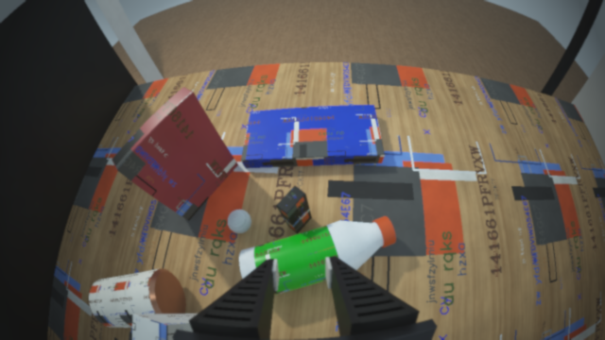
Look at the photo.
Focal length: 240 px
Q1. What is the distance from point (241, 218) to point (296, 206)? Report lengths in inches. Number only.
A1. 3.1

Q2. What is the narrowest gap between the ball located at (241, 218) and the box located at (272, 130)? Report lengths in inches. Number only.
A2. 2.6

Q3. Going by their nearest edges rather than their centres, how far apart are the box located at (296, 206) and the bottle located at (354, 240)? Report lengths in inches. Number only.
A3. 0.3

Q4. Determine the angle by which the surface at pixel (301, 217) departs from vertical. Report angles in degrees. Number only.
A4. 0

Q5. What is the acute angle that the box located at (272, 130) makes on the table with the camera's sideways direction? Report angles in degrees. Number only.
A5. 1

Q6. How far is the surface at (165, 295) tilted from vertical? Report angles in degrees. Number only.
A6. 0

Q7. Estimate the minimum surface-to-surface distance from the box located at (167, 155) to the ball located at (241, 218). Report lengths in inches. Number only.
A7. 2.0

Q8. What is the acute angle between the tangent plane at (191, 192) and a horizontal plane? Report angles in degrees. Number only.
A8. 90

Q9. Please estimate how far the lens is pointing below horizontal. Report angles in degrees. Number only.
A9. 60

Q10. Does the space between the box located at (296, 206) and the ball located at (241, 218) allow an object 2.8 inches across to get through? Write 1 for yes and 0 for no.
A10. 0

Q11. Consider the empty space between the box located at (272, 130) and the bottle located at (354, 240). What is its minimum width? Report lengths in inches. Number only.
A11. 3.2

